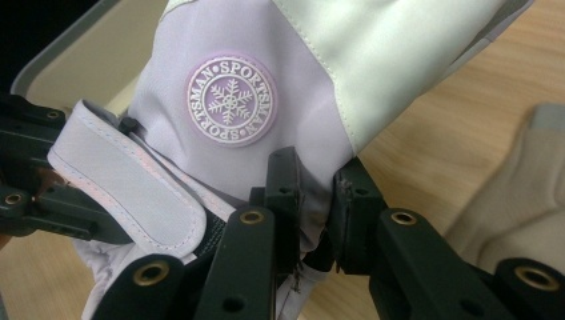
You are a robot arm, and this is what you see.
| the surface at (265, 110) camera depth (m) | 0.092 |
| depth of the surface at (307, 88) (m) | 0.090 |
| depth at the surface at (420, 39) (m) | 0.078 |
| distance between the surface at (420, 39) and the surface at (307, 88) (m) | 0.034 |
